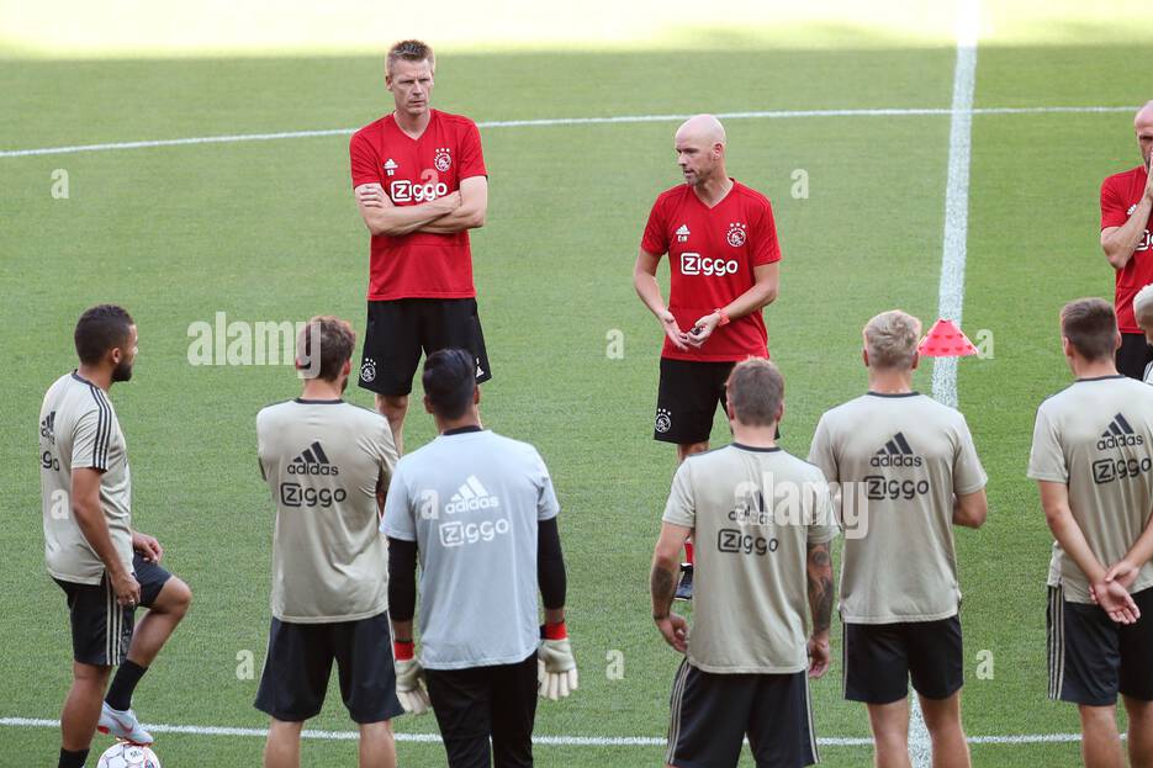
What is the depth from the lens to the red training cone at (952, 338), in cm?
2293.7
